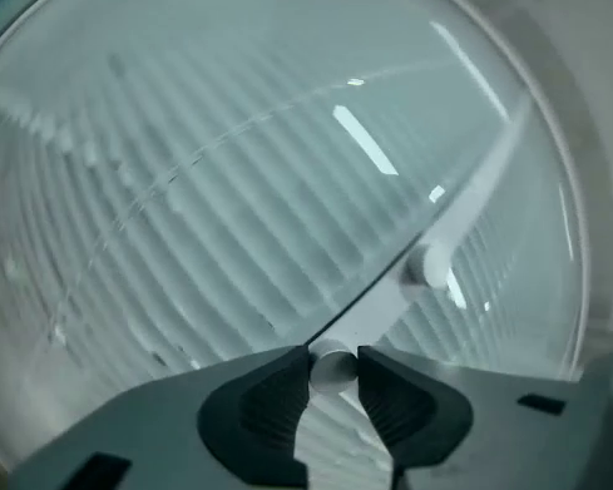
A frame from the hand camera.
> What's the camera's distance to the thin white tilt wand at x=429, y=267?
roughly 0.114 metres
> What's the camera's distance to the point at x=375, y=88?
roughly 0.167 metres
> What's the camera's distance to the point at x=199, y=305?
roughly 0.120 metres
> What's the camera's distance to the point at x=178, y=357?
roughly 0.113 metres
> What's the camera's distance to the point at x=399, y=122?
roughly 0.170 metres
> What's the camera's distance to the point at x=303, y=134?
roughly 0.145 metres
